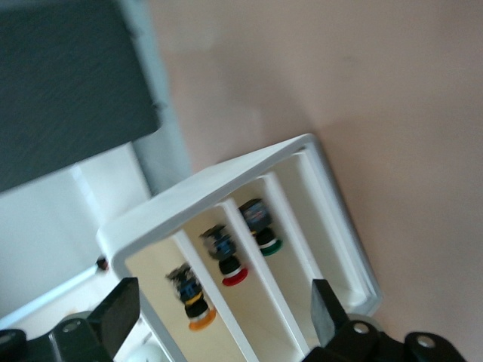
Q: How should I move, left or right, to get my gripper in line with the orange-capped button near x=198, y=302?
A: left
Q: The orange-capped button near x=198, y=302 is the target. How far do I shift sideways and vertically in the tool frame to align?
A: left 46 mm, down 102 mm
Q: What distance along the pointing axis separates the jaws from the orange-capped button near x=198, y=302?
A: 189 mm
